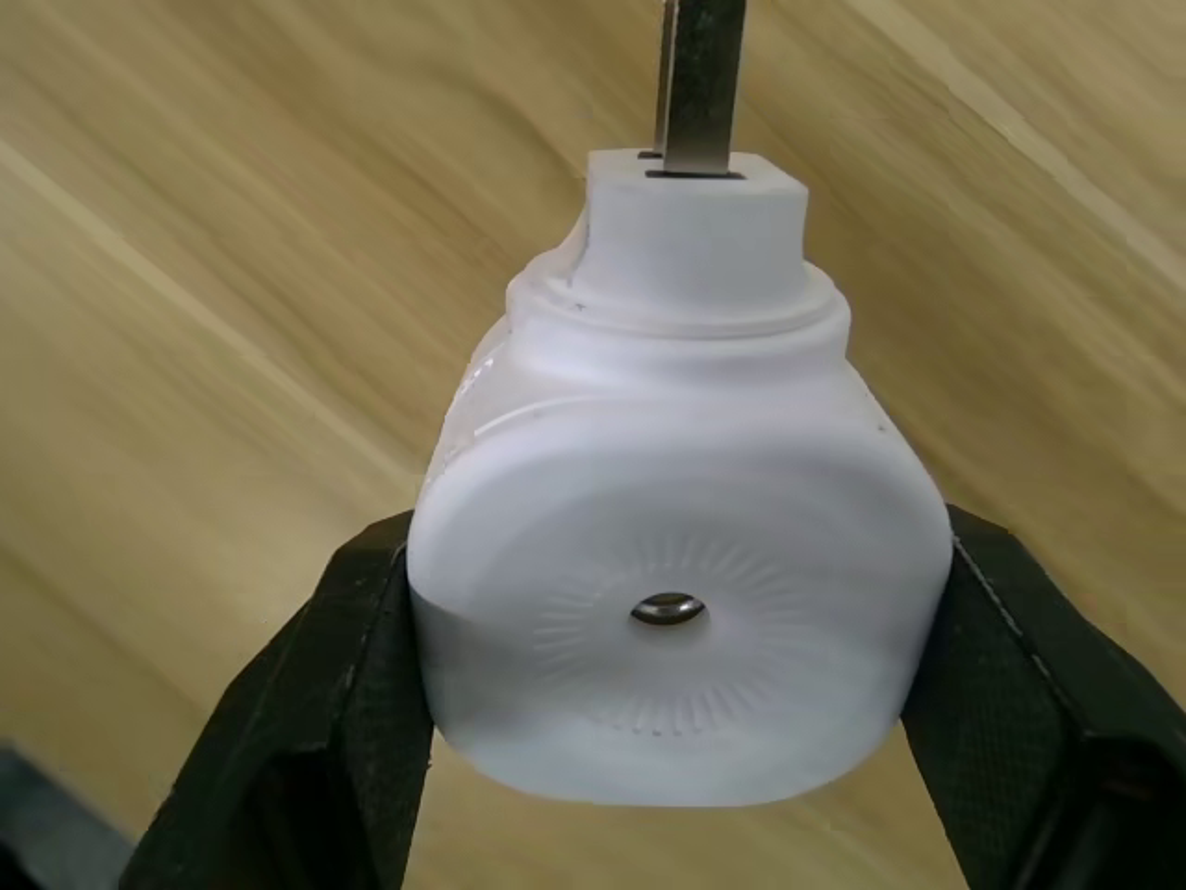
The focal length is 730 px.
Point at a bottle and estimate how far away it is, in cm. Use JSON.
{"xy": [681, 538], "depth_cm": 6.9}
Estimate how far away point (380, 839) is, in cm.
6.4
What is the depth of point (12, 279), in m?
0.14
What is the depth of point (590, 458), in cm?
6.5
